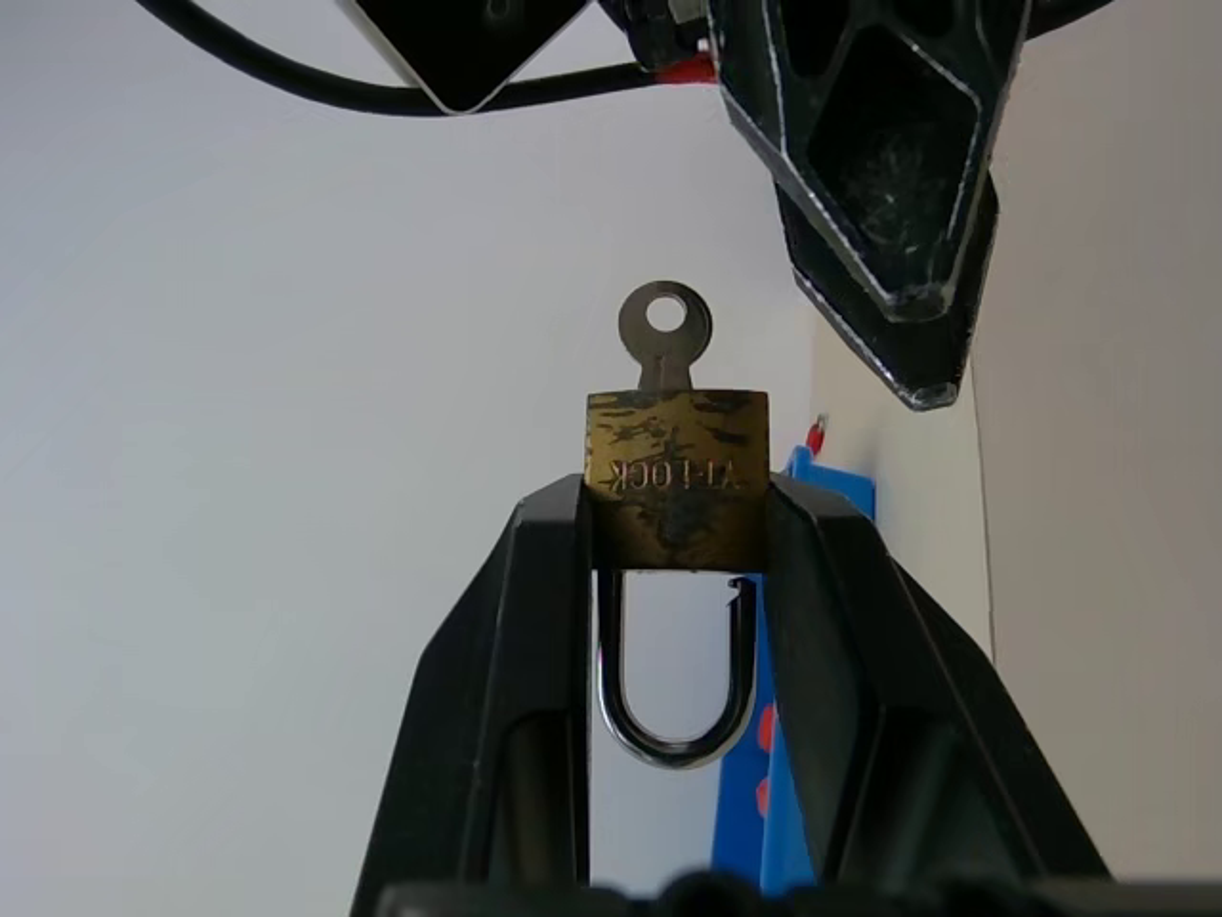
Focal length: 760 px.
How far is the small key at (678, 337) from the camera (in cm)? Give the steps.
Actual size ≈ 1.3 cm
Edge pixels: (621, 337), (711, 337)
Apparent size = 711 − 621 = 90 px
Depth = focal length × actual size ÷ apparent size = 760 × 1.3 ÷ 90 = 11.0 cm
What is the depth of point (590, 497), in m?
0.10
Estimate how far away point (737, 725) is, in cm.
9.8
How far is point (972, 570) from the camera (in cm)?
37.8
